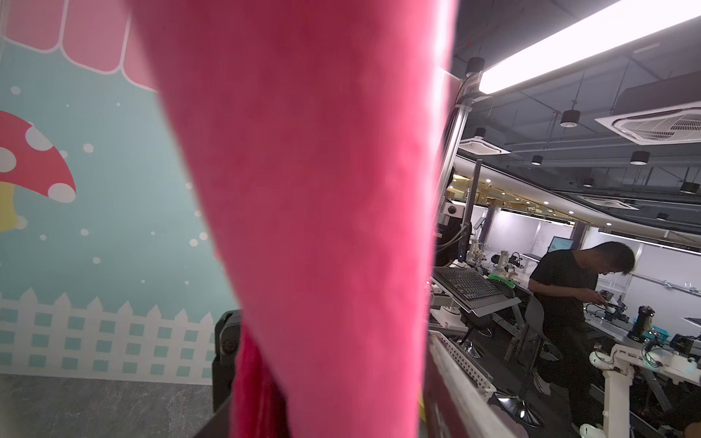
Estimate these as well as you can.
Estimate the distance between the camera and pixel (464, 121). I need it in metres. Approx. 0.721 metres.
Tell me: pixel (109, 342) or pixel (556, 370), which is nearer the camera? Pixel (109, 342).
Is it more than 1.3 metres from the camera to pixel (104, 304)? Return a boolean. False
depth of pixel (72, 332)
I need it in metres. Approx. 0.573 metres.
